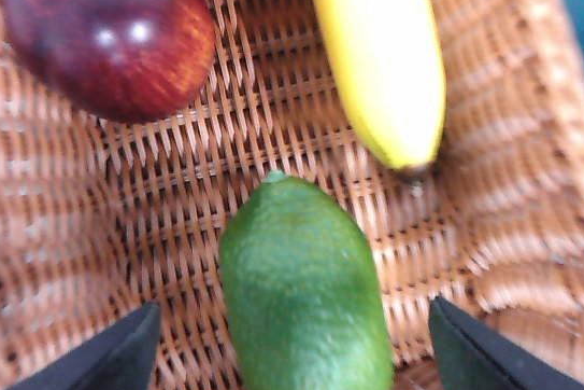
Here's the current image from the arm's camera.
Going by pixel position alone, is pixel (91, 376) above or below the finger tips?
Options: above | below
below
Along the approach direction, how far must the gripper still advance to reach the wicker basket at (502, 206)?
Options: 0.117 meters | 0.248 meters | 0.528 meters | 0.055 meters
0.055 meters
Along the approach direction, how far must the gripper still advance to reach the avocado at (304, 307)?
0.014 meters
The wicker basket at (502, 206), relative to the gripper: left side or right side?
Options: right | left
right
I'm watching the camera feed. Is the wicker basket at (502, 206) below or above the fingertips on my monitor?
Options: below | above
above
